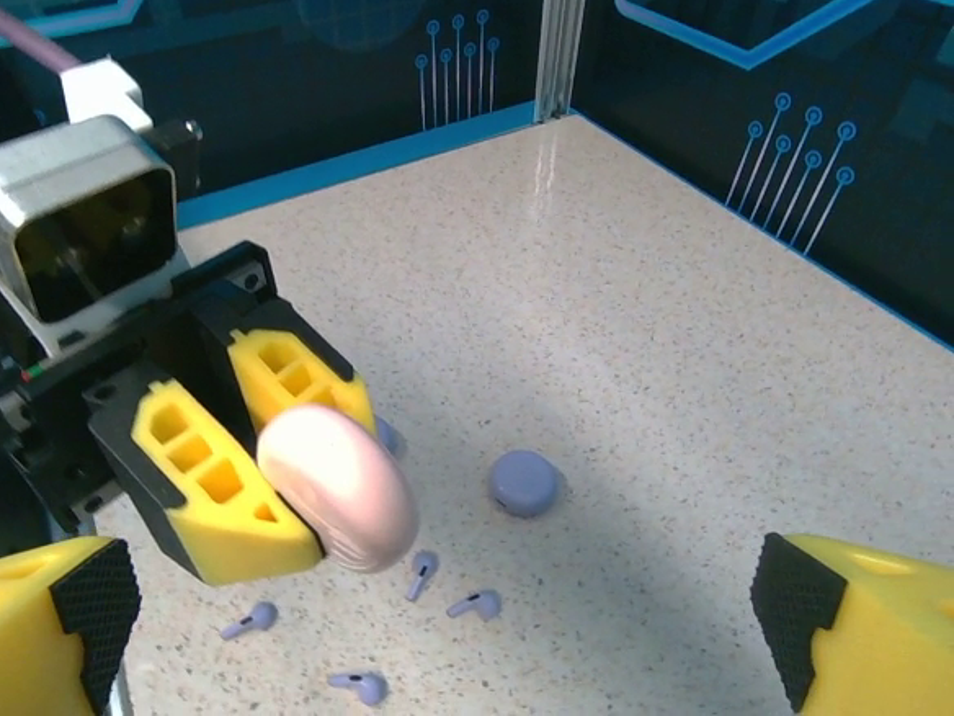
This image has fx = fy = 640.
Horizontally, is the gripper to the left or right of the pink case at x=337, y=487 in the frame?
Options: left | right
right
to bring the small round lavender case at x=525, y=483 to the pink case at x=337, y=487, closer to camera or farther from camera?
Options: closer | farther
closer
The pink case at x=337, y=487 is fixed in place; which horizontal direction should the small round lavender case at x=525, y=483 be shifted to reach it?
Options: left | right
left
